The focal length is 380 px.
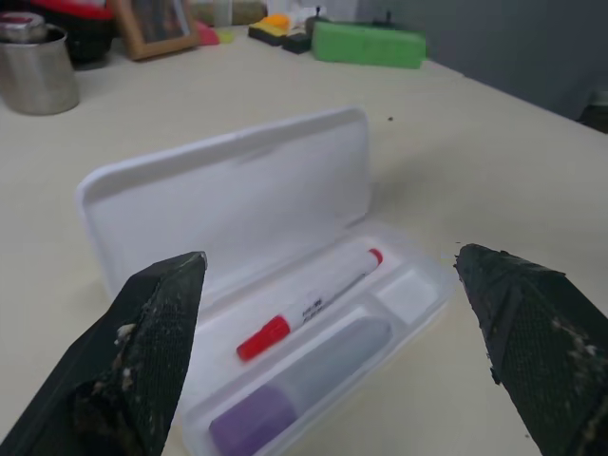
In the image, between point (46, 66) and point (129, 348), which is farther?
point (46, 66)

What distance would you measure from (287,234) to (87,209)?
4.82 inches

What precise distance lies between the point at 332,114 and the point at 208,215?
10.4 centimetres

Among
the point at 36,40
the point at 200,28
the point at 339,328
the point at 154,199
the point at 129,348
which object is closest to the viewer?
the point at 129,348

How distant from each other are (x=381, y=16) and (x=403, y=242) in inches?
34.36

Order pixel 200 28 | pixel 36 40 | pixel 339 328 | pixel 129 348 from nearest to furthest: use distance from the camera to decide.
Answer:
pixel 129 348 < pixel 339 328 < pixel 36 40 < pixel 200 28

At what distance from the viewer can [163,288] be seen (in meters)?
0.075

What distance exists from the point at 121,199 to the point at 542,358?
174 millimetres

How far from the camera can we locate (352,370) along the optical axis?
0.219m

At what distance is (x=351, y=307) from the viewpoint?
0.254 meters

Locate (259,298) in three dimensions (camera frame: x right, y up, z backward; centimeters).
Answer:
(-2.8, -4.5, -24.9)

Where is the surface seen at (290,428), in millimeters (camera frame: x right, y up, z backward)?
(-6, -100, -189)

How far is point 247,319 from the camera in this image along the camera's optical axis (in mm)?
236

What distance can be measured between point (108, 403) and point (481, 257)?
83 millimetres

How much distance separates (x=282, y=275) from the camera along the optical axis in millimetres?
263

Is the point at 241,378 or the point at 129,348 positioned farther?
the point at 241,378

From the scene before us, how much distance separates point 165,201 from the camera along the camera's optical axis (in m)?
0.192

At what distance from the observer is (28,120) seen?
1.272ft

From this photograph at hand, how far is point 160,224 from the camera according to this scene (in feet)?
0.638

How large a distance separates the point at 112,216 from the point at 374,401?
0.558ft

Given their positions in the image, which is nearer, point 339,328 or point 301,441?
point 301,441

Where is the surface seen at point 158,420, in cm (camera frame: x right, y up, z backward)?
(-2.6, -3.5, -6.9)

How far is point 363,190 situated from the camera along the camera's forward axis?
29.3 centimetres
